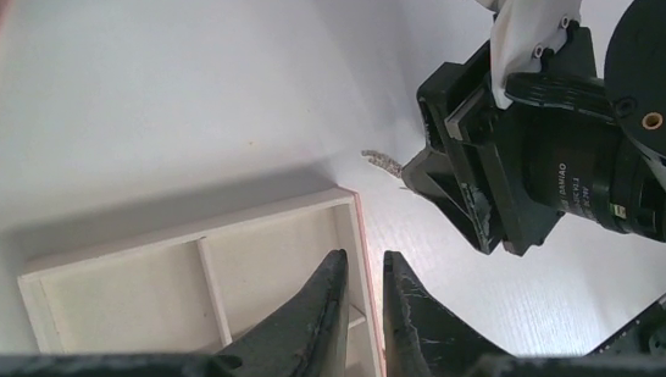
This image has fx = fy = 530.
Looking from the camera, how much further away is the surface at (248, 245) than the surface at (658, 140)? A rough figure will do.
190 millimeters

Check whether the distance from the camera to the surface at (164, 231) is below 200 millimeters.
no

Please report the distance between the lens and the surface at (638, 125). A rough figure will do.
114 millimeters

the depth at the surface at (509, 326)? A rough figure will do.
388 millimeters

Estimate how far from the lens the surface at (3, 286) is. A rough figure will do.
263 millimeters

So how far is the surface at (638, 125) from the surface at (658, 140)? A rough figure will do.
6 millimeters

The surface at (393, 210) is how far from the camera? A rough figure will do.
337 millimeters

